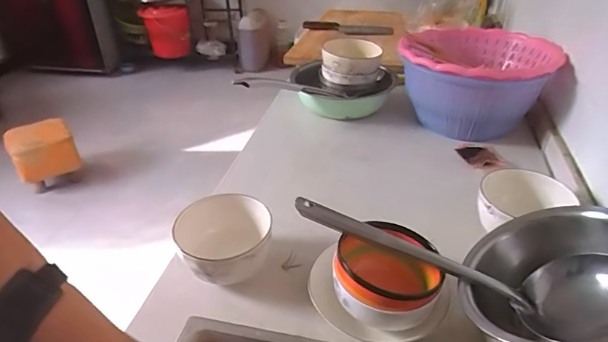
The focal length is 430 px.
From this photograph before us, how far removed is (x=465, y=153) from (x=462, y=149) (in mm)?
17

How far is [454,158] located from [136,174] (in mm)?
1934

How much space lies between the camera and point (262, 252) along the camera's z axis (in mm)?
563

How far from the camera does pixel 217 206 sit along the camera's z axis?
62.1cm

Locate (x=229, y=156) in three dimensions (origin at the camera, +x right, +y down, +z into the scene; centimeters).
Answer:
(-39.7, -7.5, 231.2)

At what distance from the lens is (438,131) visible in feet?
2.951

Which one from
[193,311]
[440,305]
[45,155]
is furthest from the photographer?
[45,155]

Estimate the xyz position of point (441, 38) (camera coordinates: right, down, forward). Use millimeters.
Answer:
(312, -299, 983)

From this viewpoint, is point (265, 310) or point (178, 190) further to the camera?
point (178, 190)

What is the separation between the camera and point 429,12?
49.91 inches

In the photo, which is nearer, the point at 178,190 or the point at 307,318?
the point at 307,318

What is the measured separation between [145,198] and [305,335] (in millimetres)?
1828

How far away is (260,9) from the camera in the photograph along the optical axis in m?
2.784

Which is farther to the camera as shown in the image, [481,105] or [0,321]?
[481,105]

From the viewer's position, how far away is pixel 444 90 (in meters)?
0.811

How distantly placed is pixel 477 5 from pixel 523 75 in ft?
1.926

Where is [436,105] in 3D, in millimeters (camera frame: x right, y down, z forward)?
(260, -129, 851)

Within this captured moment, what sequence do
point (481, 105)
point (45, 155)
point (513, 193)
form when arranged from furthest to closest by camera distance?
point (45, 155) > point (481, 105) > point (513, 193)

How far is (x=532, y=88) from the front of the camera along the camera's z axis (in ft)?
2.570

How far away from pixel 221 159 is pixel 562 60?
1.769 meters

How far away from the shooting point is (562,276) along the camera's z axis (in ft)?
1.534

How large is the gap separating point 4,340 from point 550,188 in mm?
666

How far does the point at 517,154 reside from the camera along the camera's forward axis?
850 mm
